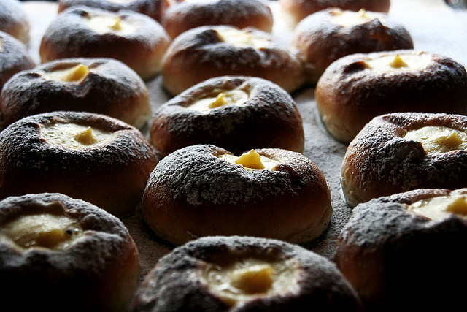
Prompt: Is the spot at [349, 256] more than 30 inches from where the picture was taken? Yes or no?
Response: No

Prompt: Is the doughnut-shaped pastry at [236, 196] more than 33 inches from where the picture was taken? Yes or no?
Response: No

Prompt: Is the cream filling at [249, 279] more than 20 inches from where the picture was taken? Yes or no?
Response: No

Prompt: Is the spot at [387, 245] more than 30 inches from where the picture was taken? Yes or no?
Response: No

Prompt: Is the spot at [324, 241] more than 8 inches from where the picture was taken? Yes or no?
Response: Yes

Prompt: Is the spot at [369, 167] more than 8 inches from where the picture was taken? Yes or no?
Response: Yes

